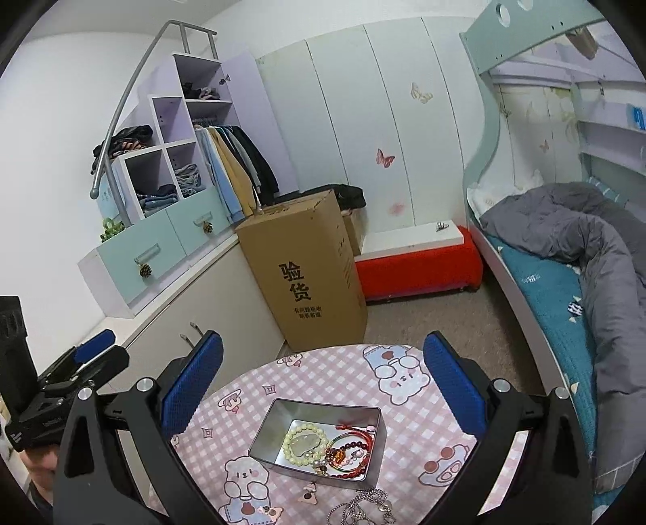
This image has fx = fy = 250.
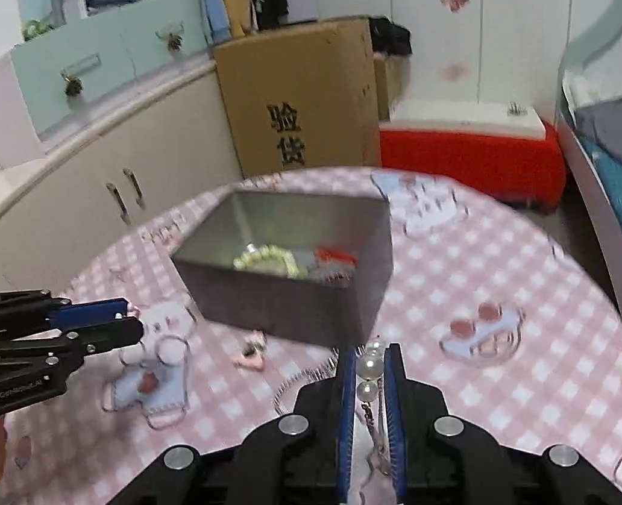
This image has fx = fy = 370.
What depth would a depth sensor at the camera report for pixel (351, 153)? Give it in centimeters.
116
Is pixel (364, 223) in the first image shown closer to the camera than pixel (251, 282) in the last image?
No
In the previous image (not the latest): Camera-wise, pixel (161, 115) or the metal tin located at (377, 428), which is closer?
metal tin located at (377, 428)
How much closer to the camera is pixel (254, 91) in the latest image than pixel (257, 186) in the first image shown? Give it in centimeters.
31
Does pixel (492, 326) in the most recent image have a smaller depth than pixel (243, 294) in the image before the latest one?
Yes
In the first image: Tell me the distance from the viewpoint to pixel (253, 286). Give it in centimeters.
125
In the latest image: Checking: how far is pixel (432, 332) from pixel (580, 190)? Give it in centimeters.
119
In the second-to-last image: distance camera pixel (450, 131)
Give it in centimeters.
125
